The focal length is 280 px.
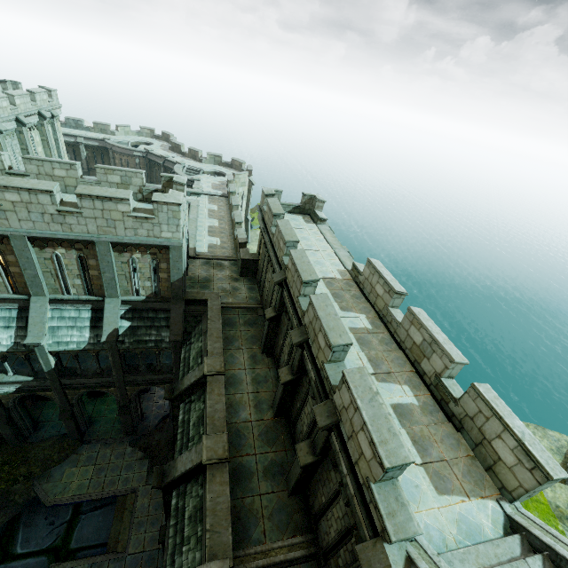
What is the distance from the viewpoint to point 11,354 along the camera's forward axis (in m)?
17.3

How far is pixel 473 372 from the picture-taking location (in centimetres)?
5256

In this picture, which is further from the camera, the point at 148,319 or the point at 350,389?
the point at 148,319

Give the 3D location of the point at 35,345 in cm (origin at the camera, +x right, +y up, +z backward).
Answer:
(-1228, -305, -1406)

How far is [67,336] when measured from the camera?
14.7m

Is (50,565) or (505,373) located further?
(505,373)

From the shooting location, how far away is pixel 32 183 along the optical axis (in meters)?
11.4

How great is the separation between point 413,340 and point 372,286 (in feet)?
10.1

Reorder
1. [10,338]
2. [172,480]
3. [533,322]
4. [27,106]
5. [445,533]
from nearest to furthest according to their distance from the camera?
[445,533] < [172,480] < [10,338] < [27,106] < [533,322]

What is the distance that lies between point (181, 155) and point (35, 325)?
3567 cm

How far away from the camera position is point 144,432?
788 inches

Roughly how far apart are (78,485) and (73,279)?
12.9m

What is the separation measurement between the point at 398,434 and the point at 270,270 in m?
11.4

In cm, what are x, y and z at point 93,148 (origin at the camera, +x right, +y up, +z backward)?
(-2796, 1988, -4172)

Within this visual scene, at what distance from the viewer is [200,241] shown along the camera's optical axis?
2327 cm

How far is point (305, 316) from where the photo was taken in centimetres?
980

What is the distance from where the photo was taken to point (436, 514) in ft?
19.7

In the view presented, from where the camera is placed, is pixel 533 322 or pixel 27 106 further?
pixel 533 322

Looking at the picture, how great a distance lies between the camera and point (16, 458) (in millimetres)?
17406

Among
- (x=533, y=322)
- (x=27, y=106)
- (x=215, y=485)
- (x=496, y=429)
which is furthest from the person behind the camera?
(x=533, y=322)

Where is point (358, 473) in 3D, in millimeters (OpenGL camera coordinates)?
(1644, -4204, -6301)

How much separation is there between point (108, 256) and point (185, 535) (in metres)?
11.6

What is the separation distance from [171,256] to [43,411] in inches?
640
